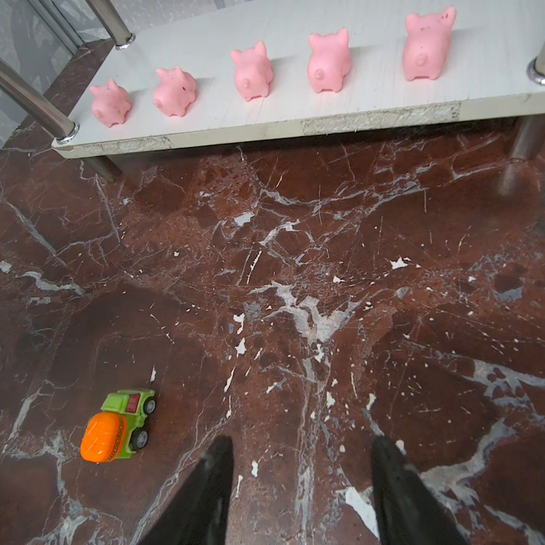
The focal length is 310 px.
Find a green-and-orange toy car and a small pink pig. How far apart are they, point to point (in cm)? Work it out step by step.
Green-and-orange toy car: at (116, 436), depth ≈ 22.0 cm
Small pink pig: at (428, 29), depth ≈ 21.2 cm
Gap in the image plane ≈ 34.5 cm
Depth gap = 22.0 − 21.2 = 0.8 cm
Straight-line distance = √(gap in the image plane² + depth gap²) = √(34.5² + 0.8²) = 34.5 cm
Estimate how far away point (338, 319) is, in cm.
24.0
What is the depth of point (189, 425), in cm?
23.9
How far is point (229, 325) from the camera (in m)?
0.265
